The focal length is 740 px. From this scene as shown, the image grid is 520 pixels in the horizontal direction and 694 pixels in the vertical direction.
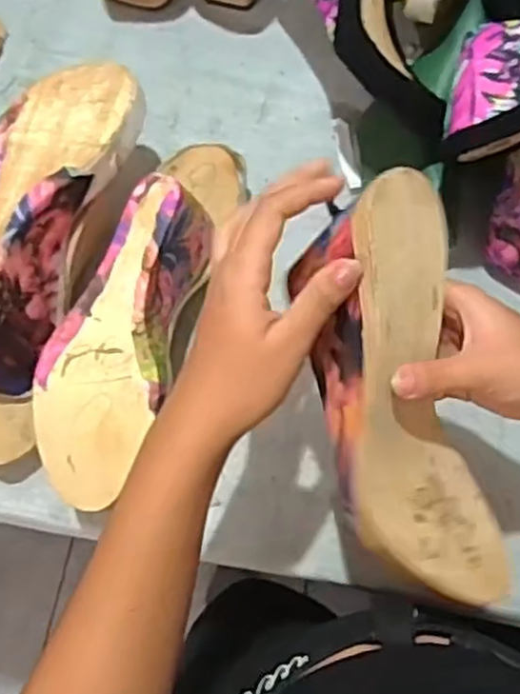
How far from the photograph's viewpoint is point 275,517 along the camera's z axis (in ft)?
1.766

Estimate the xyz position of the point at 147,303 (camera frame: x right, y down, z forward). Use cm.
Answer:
(-7.0, -2.8, 47.1)

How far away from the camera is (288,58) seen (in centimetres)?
64.0

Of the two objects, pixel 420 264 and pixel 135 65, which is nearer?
pixel 420 264

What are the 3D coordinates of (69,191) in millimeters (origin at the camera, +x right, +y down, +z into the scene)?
(-127, -104, 503)

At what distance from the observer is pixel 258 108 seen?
0.631 meters

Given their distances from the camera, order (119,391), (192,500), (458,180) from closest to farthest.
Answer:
(192,500) < (119,391) < (458,180)

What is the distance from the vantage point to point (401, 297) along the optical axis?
1.196 feet

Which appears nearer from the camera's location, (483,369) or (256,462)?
(483,369)

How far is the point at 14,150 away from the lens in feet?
1.654

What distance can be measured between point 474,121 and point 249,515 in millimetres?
313

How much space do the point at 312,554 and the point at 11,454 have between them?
22.6 centimetres

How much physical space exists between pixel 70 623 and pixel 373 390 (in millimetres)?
177

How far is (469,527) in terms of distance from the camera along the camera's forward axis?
16.29 inches

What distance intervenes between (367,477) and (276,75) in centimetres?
40.1

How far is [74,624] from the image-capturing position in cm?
33.8

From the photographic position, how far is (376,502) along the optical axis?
0.380 meters

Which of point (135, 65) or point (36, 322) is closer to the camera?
point (36, 322)

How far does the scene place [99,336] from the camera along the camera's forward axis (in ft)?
1.516

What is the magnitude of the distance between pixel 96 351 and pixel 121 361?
0.016 meters

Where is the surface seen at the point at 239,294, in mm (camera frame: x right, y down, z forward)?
(-9, -24, 341)

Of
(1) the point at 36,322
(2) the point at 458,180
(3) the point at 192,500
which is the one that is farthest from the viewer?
(2) the point at 458,180

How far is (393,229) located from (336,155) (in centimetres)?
28.1
